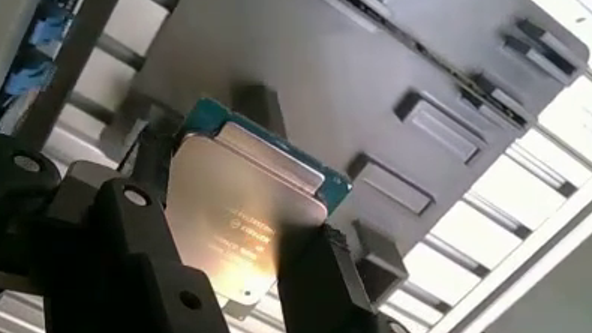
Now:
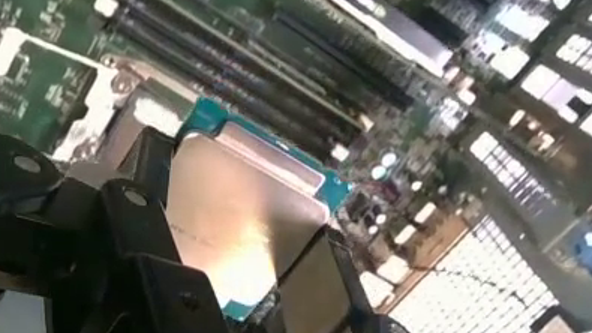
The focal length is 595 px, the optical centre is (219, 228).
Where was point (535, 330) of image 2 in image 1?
out of view
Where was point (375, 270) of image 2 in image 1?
out of view
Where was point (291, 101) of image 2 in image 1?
out of view
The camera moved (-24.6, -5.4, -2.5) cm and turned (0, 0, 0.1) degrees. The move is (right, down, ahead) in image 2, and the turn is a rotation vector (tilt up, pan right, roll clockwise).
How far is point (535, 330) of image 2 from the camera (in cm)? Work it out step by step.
Match in image 1: out of view, so can't triangulate
Depth by eye ≈ 24.8 cm
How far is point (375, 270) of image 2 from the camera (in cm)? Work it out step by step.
Match in image 1: out of view, so can't triangulate
Depth by eye ≈ 35.3 cm
